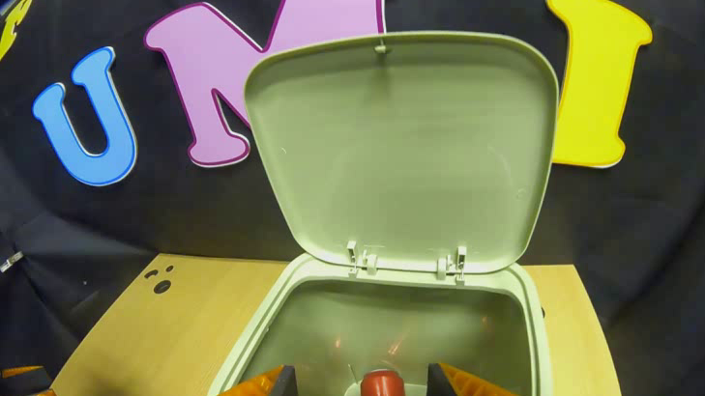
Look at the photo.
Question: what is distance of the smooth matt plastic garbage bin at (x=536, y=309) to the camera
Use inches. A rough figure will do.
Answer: ~7 in

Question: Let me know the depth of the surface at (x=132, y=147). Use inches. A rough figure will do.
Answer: ~18 in

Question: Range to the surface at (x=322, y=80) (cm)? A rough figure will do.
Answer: ~18 cm

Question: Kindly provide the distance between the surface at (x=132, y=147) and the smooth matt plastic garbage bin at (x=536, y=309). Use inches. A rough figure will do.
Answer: ~24 in

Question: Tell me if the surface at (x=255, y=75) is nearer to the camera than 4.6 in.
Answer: nope

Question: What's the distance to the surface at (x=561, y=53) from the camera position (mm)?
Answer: ~273 mm

